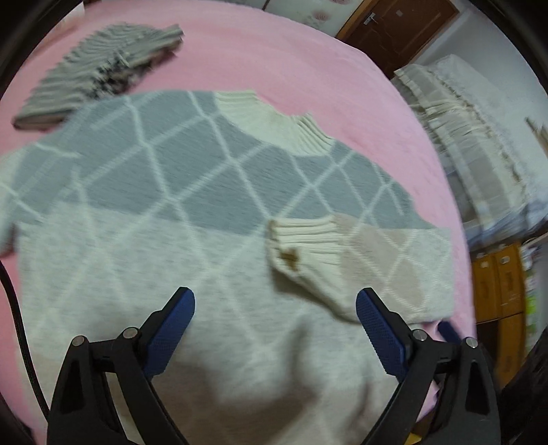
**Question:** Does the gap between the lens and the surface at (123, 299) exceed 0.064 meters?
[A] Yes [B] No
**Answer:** A

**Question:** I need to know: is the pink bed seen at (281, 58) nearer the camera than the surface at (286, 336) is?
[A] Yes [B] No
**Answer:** B

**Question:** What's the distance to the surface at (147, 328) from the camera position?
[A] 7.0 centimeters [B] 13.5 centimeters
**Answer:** A

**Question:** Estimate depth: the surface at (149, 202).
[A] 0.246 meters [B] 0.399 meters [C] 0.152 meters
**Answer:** C

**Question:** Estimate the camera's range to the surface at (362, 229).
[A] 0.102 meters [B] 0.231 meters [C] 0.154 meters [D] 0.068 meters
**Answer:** B

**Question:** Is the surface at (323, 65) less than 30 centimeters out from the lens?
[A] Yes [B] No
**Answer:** B

